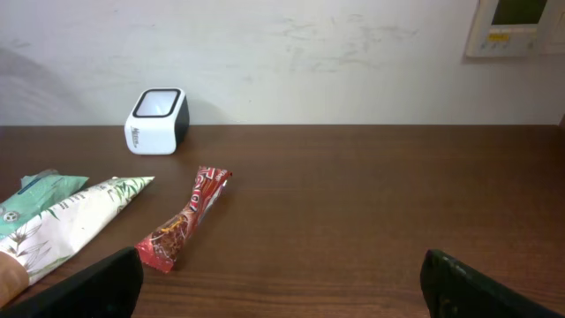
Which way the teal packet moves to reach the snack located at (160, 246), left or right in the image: right.
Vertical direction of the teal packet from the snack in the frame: up
